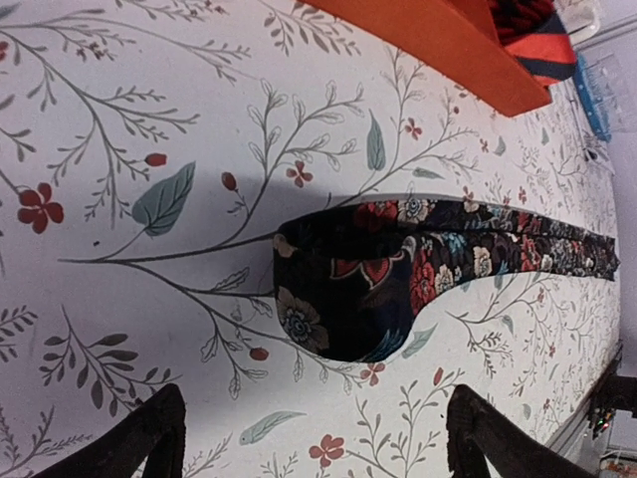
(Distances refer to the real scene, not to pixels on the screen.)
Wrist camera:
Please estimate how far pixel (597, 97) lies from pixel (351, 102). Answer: 63.1 centimetres
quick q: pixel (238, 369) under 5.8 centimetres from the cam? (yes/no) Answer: No
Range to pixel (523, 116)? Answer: 28.8 centimetres
